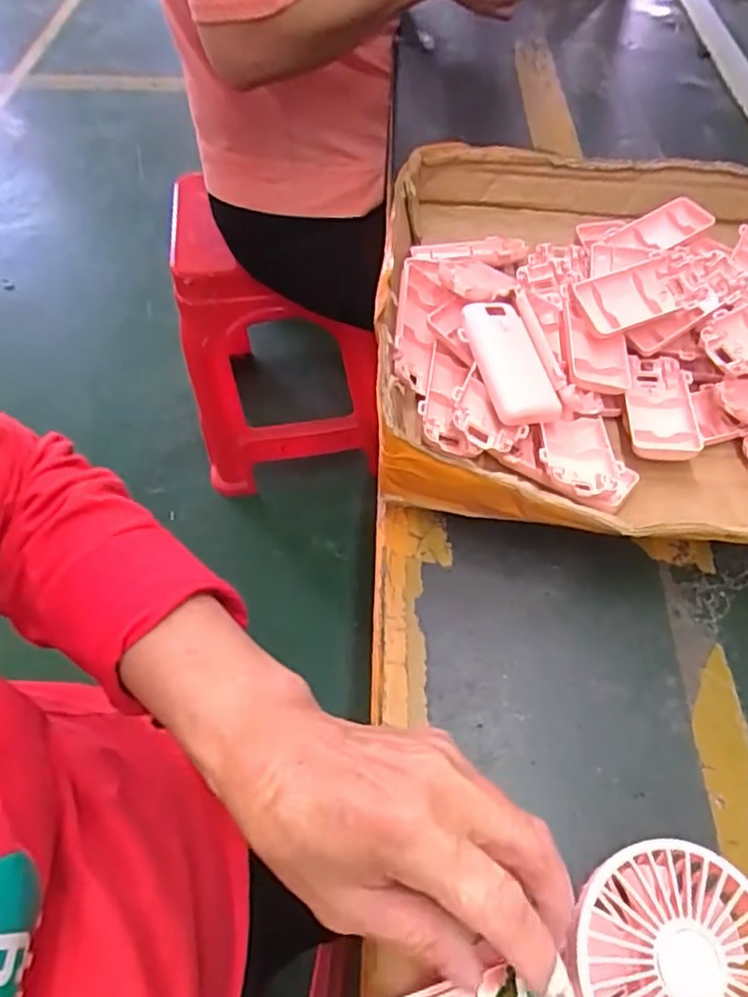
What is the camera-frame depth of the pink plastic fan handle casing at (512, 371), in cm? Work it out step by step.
Edge pixels: (480, 302), (535, 423)
Real size across the line of sight ~ 8.6 cm
Apparent size = sqrt((535 - 480)**2 + (423 - 302)**2) = 133 px
Focal length ~ 660 px
Depth = focal length * real size / apparent size = 660 * 8.6 / 133 = 42.7 cm
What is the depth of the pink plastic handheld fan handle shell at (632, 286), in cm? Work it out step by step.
Edge pixels: (582, 314), (705, 270)
Real size across the line of sight ~ 9.4 cm
Apparent size = sqrt((705 - 582)**2 + (314 - 270)**2) = 131 px
Depth = focal length * real size / apparent size = 660 * 9.4 / 131 = 47.4 cm
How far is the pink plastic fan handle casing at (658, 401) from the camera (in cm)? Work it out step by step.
Edge pixels: (650, 358), (671, 461)
Real size across the line of sight ~ 7.2 cm
Apparent size = sqrt((671 - 650)**2 + (461 - 358)**2) = 105 px
Depth = focal length * real size / apparent size = 660 * 7.2 / 105 = 45.3 cm
